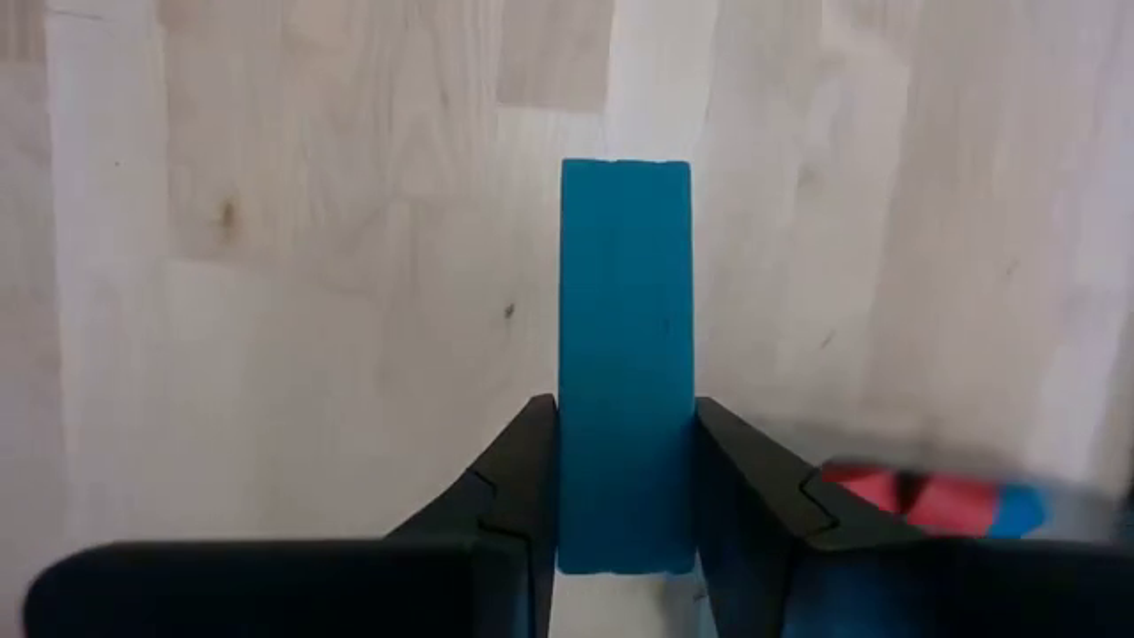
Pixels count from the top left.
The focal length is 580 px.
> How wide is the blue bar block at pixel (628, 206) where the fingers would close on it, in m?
Looks like 0.023 m.
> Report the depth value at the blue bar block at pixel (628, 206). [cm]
10.4 cm, roughly.
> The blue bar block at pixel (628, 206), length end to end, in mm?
Around 72 mm, longest side.
